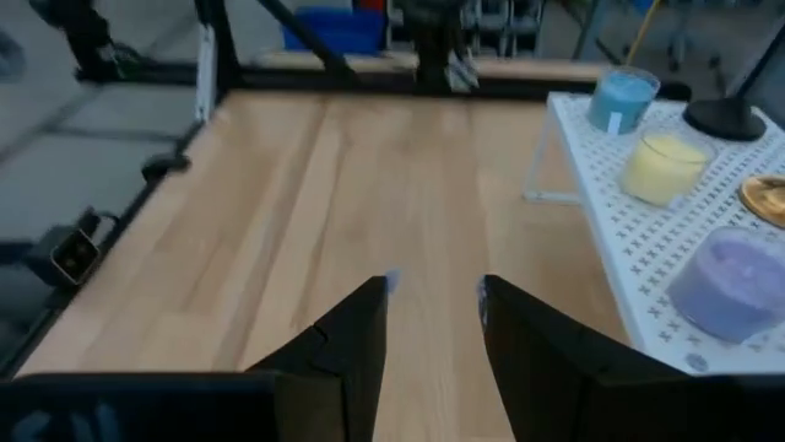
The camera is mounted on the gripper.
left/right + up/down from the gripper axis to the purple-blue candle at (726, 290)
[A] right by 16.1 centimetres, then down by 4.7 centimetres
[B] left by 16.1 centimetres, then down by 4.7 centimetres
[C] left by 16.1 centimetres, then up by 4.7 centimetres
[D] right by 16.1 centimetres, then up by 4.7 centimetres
[A]

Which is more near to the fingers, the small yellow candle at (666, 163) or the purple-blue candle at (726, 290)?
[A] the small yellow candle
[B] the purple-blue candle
[B]

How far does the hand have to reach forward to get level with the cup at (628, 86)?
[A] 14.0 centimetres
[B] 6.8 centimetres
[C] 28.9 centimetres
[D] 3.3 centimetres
[C]

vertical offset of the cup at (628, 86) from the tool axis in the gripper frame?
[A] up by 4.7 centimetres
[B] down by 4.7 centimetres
[A]

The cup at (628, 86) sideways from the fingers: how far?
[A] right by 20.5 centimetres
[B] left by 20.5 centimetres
[A]

